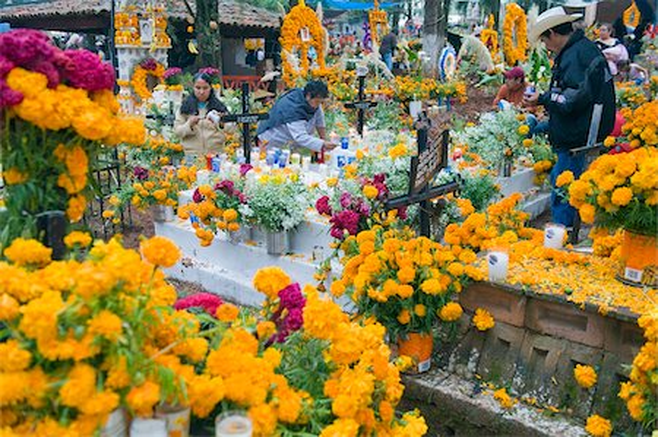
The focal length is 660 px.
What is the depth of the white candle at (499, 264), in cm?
340.2
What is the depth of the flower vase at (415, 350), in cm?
353.1
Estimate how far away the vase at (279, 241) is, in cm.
511.5
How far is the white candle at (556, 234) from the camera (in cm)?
391.0
